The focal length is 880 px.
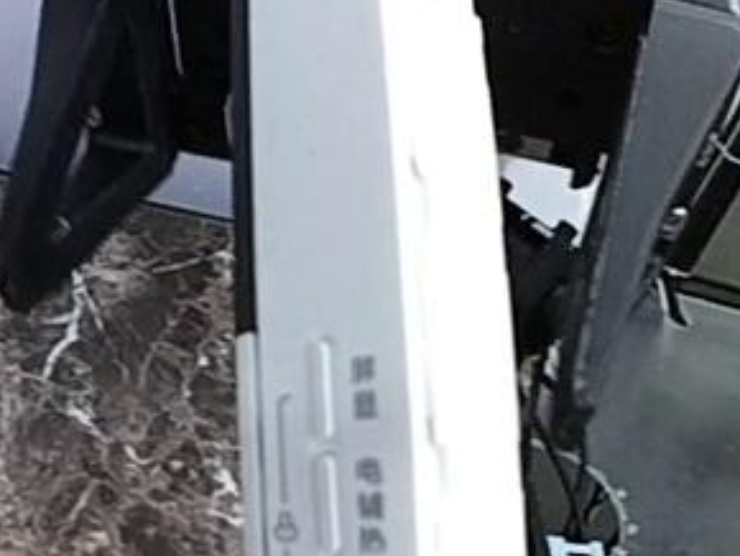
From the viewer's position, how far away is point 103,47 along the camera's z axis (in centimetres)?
16.1

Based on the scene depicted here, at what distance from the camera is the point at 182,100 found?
0.671 ft

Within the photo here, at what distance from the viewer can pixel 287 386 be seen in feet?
0.291

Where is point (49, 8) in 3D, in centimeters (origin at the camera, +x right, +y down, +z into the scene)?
(-6.3, -5.4, 16.0)

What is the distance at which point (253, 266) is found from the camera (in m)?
0.093

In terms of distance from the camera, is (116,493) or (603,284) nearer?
(603,284)

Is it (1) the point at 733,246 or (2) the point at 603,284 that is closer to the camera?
(2) the point at 603,284

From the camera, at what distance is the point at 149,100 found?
19.0cm

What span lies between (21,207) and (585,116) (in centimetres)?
11.5

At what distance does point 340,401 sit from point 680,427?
2.042 ft

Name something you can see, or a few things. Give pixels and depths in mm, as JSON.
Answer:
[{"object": "slim white rectangular remote control", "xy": [371, 401], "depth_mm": 85}]

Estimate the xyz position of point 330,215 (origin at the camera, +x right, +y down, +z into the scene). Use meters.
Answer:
(-0.004, -0.006, 0.090)

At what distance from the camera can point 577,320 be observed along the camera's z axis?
13.1 cm

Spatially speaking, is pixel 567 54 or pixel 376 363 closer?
pixel 376 363

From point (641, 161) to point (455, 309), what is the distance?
6.0 centimetres

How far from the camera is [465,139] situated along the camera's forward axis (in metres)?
0.105

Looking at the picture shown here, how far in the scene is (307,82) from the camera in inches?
3.69

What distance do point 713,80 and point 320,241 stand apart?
8.9cm
